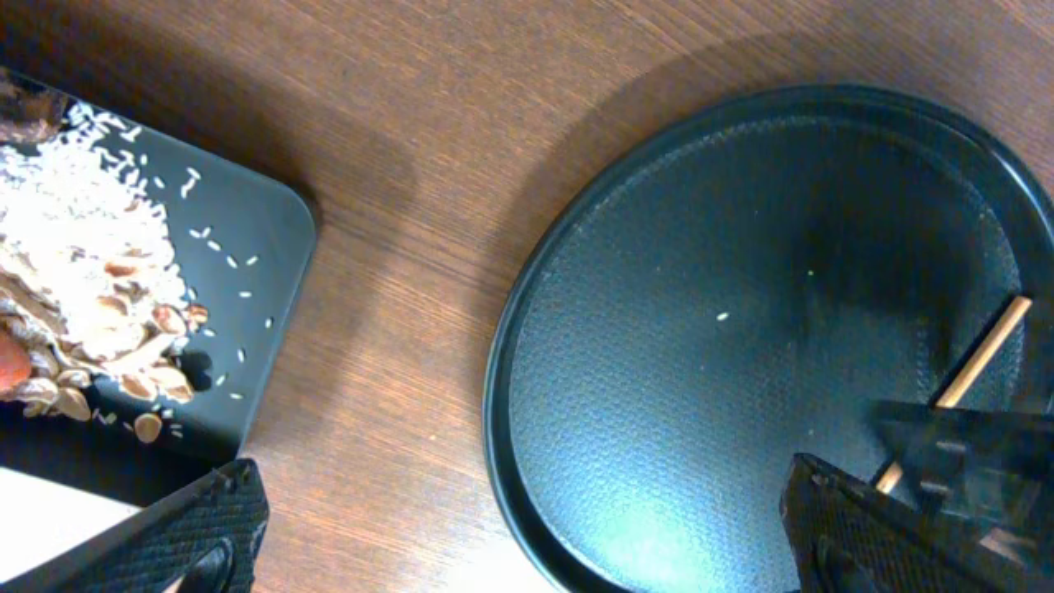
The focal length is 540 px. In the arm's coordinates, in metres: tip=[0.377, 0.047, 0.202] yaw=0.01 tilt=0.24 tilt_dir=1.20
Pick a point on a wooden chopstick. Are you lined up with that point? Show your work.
Wooden chopstick: at (1015, 312)
Spot straight below the gripper: (493, 269)
Offset right in the picture ≈ 0.326 m
Offset up in the picture ≈ -0.028 m
Picture right, in the arm's axes = (cos(yaw), sin(yaw)) = (cos(0.01), sin(0.01)) = (1.000, 0.010)
Picture up, in the arm's axes = (-sin(yaw), cos(yaw)) = (-0.010, 1.000)
Move = offset right × picture right + offset up × picture up = 0.326 × (1.000, 0.010) + (-0.028) × (-0.010, 1.000) = (0.326, -0.025) m
Target = tip + move = (0.377, 0.047) + (0.326, -0.025) = (0.703, 0.022) m
Length of the move = √(0.326² + (-0.025)²) = 0.327 m
Lined up (within 0.02 m)? 0.327 ≥ 0.02, so no
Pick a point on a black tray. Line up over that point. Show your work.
Black tray: at (766, 282)
Spot straight below the gripper: (493, 269)
Offset right in the picture ≈ 0.162 m
Offset up in the picture ≈ -0.009 m
Picture right, in the arm's axes = (cos(yaw), sin(yaw)) = (cos(0.01), sin(0.01)) = (1.000, 0.010)
Picture up, in the arm's axes = (-sin(yaw), cos(yaw)) = (-0.010, 1.000)
Move = offset right × picture right + offset up × picture up = 0.162 × (1.000, 0.010) + (-0.009) × (-0.010, 1.000) = (0.162, -0.007) m
Target = tip + move = (0.377, 0.047) + (0.162, -0.007) = (0.539, 0.040) m
Length of the move = √(0.162² + (-0.007)²) = 0.162 m
Lined up already (within 0.02 m)? 0.162 ≥ 0.02, so no
